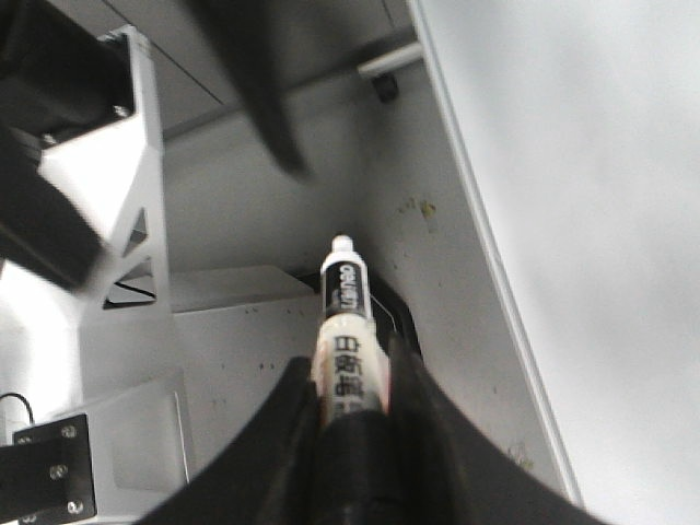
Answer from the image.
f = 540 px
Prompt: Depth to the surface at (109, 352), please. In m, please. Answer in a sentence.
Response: The range from the camera to the surface at (109, 352) is 0.554 m.

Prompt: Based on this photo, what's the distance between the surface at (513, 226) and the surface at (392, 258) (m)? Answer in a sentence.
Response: The real-world distance between the surface at (513, 226) and the surface at (392, 258) is approximately 0.755 m.

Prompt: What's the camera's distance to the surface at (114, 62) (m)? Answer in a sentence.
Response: The surface at (114, 62) sits 0.437 m from the camera.

